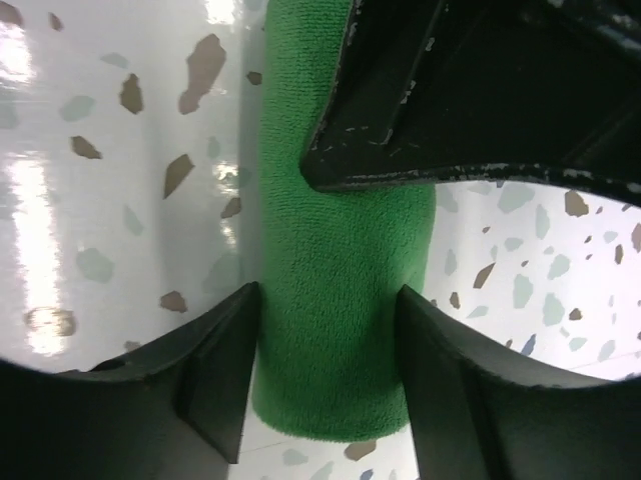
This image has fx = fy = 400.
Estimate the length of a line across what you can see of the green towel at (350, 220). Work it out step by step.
Physical span: about 5.9 cm
Opposite edges: (262, 218), (431, 223)
Span in the image = sqrt((431 - 262)^2 + (223 - 218)^2) = 169 px
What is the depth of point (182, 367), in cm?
7.4
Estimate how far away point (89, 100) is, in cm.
13.5
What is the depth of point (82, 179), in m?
0.138
